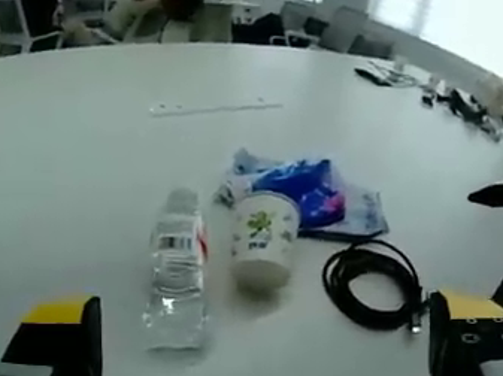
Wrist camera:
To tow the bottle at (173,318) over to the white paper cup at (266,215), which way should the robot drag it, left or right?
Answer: right
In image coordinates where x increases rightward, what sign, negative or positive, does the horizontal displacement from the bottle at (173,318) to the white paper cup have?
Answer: positive
